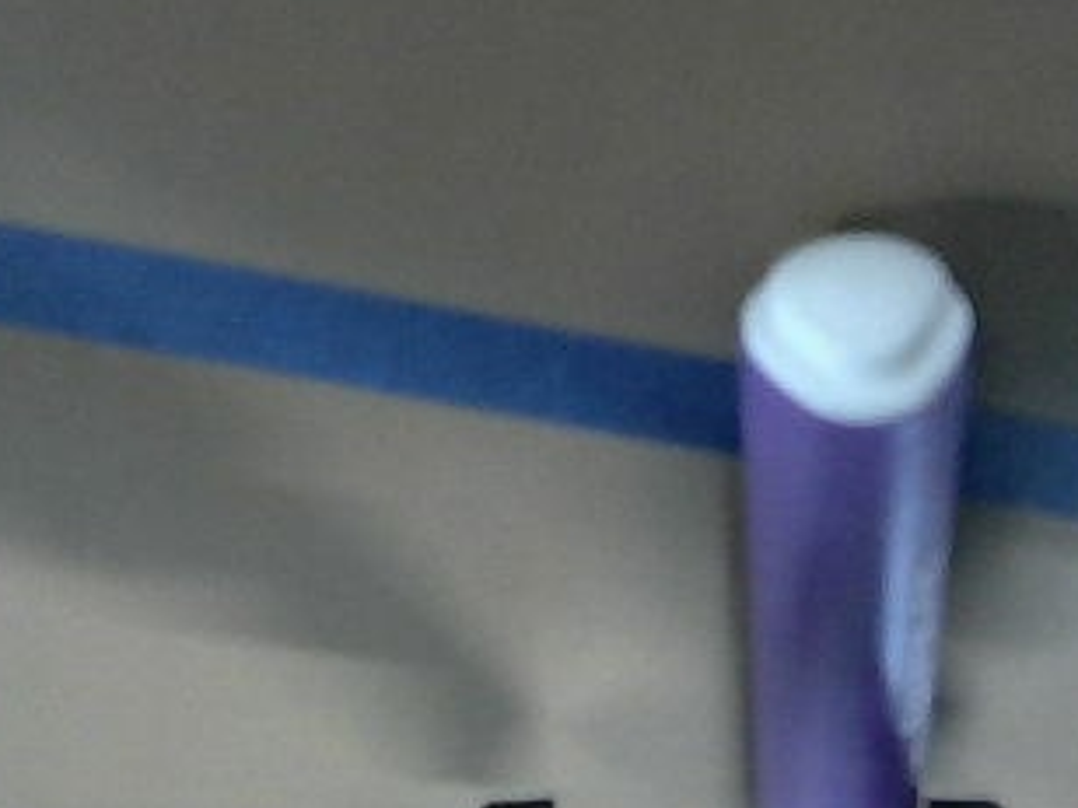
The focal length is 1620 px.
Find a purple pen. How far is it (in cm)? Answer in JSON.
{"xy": [859, 327], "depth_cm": 11.3}
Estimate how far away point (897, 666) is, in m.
0.134
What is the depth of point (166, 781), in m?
0.169
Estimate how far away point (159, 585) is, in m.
0.147
